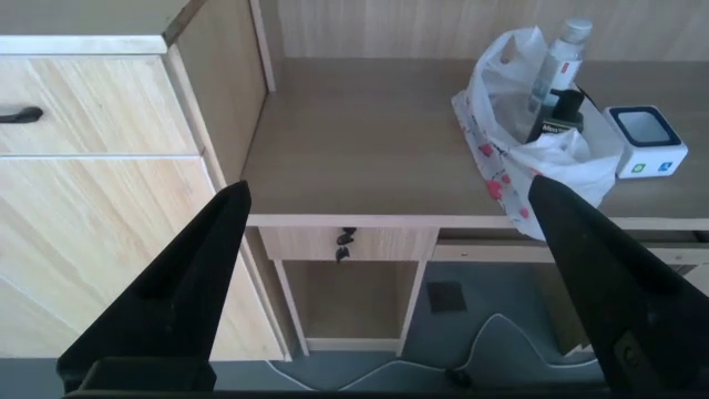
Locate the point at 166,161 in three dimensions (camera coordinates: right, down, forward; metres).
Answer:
(-0.229, -0.060, 0.440)

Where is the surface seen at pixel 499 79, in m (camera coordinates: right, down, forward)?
(0.259, -0.237, 0.650)

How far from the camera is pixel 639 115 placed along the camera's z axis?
0.571 metres

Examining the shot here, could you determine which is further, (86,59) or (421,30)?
(421,30)

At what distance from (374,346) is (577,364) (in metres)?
0.566

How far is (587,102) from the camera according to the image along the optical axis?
0.574 metres

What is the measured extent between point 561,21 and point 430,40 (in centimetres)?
25.7

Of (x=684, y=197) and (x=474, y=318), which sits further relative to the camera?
(x=474, y=318)

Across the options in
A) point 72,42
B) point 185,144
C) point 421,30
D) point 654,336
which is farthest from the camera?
point 421,30

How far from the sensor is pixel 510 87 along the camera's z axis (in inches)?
25.85

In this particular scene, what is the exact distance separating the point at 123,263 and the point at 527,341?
40.51 inches

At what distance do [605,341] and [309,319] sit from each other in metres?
0.943

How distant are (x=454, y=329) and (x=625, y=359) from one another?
1.059m

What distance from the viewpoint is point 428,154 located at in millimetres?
596

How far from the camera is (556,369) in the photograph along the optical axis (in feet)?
3.303

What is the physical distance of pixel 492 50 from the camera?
0.587 metres

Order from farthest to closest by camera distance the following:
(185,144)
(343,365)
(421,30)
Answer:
1. (343,365)
2. (421,30)
3. (185,144)

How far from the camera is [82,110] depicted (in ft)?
1.269

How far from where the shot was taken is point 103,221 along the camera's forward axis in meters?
0.522

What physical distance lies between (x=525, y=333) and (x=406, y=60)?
83.2 cm

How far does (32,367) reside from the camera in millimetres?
1017

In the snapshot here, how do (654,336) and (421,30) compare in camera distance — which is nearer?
(654,336)

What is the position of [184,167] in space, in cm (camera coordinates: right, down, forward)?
(-21.1, -5.3, 44.8)
